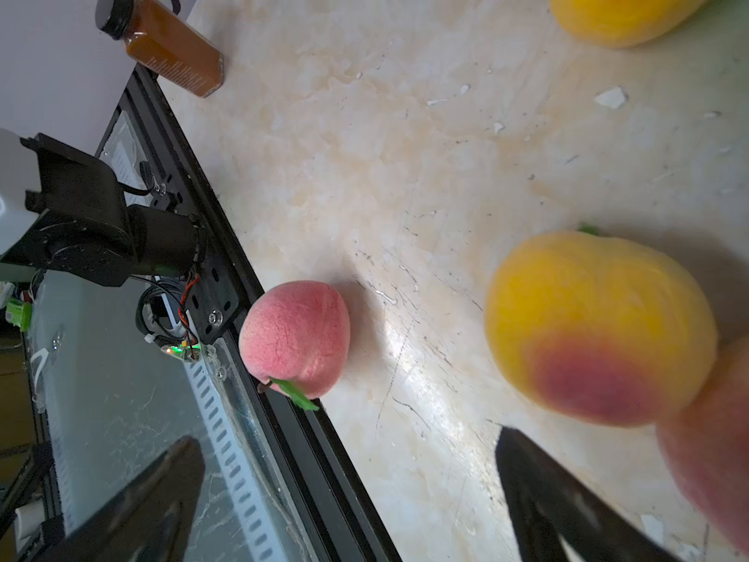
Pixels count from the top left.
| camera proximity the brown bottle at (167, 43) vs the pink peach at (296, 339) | The pink peach. |
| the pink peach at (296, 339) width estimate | 7 cm. |
